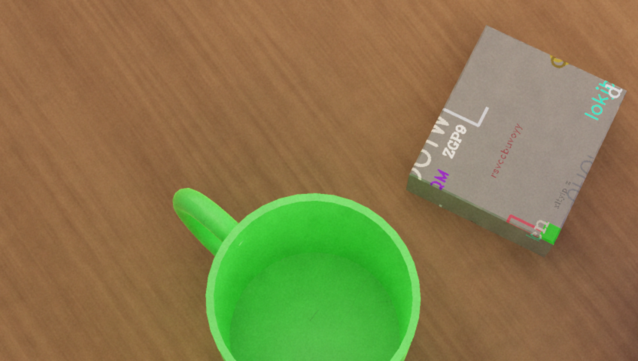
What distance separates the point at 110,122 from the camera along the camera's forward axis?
63.5 cm

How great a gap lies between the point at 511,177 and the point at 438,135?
0.038m

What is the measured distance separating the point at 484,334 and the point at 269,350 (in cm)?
9.7

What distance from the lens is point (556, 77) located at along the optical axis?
2.007 ft

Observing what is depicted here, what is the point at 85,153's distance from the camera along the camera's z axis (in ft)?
2.070

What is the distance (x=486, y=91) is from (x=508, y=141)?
0.083ft

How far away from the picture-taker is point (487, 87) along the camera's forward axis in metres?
0.610

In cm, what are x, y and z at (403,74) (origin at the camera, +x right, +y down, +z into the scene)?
(4.0, -5.1, 64.1)

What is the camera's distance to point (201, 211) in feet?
1.767

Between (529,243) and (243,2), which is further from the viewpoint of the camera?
(243,2)

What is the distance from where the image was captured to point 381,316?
23.83 inches

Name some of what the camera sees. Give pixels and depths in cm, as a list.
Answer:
- mug (305, 280): 61.0 cm

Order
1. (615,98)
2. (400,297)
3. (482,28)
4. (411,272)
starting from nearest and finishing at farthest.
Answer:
(411,272) < (400,297) < (615,98) < (482,28)

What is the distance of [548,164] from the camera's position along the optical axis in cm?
60.0

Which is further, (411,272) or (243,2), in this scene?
(243,2)

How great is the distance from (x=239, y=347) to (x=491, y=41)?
0.180 meters

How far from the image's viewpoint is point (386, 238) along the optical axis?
530mm

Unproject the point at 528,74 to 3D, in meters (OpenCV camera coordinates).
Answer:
(0.095, -0.048, 0.612)
